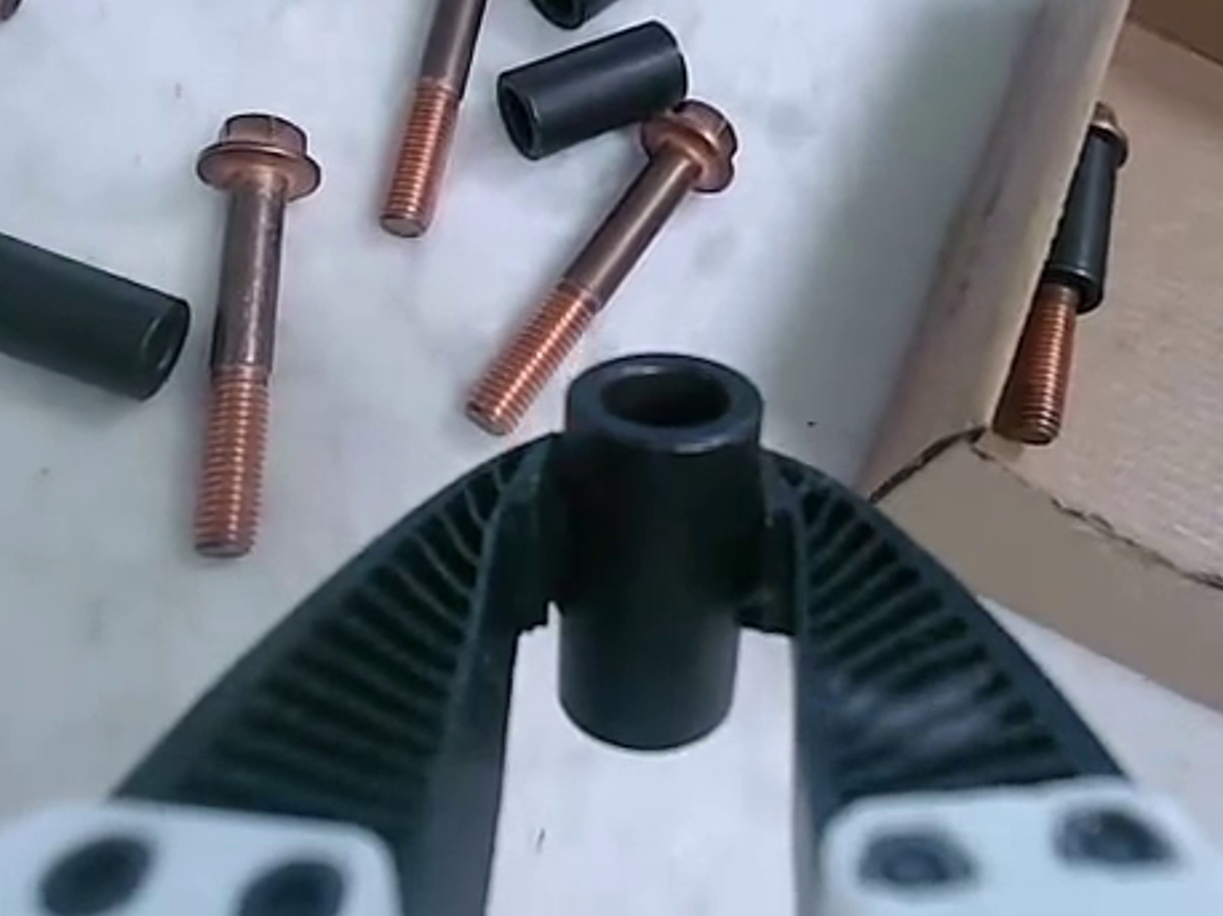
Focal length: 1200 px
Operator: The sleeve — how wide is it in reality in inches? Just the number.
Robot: 0.8
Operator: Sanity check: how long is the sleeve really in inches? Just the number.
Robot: 1.7
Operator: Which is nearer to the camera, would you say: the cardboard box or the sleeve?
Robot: sleeve
